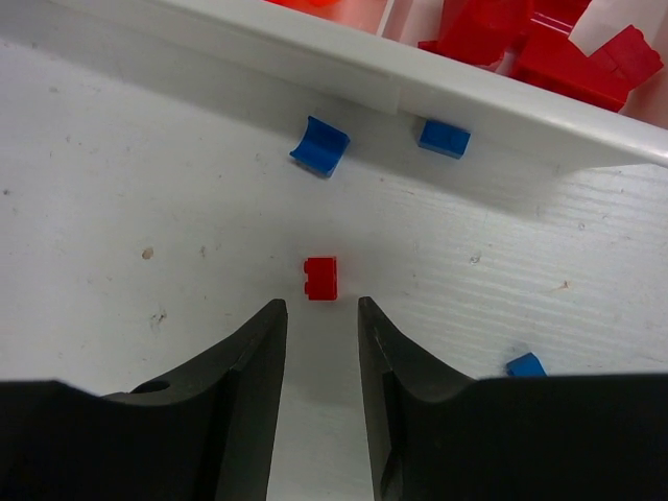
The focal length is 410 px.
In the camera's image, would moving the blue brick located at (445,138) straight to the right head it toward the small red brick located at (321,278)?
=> No
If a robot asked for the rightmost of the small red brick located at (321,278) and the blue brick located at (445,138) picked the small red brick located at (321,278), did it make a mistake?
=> Yes
